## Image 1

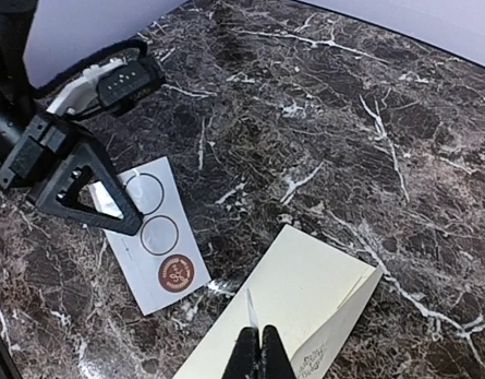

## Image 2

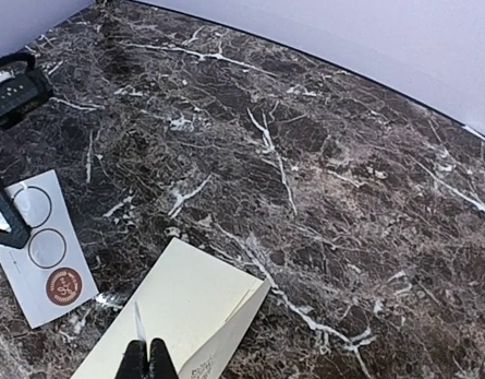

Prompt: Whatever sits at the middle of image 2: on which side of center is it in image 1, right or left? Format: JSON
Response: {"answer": "right"}

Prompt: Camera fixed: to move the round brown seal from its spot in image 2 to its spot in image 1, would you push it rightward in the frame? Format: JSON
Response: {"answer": "yes"}

